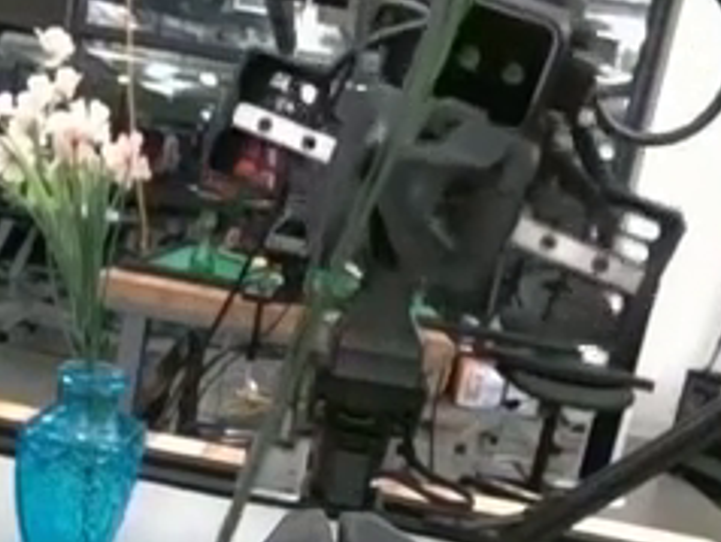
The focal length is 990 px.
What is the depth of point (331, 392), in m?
0.747
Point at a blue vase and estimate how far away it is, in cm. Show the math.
Location: (83, 440)
Edges: (16, 461), (133, 475)
Size in the image = sqrt((133 - 16)^2 + (475 - 461)^2) = 118 px
Real size: about 7.4 cm
Depth = focal length * real size / size in the image = 990 * 7.4 / 118 = 62.1 cm
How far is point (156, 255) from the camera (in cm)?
249.4
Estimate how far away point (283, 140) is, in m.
0.398
